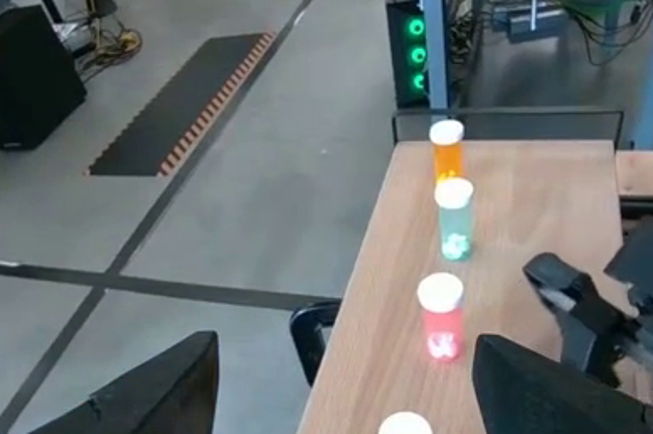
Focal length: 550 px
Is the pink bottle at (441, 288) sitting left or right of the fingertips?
That's right.
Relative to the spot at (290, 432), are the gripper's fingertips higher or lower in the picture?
The gripper's fingertips are higher in the picture.
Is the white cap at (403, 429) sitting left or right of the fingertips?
That's right.
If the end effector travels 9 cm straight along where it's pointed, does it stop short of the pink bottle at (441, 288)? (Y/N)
Y
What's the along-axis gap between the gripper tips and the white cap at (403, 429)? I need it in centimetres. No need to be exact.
13 cm.
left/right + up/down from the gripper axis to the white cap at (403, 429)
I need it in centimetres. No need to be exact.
The alignment correction needed for the white cap at (403, 429) in the gripper frame is 4 cm to the right and 11 cm down.
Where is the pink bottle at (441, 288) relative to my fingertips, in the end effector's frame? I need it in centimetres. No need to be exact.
Shift 7 cm to the right, 7 cm down and 21 cm forward.
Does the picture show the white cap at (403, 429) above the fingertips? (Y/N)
N.
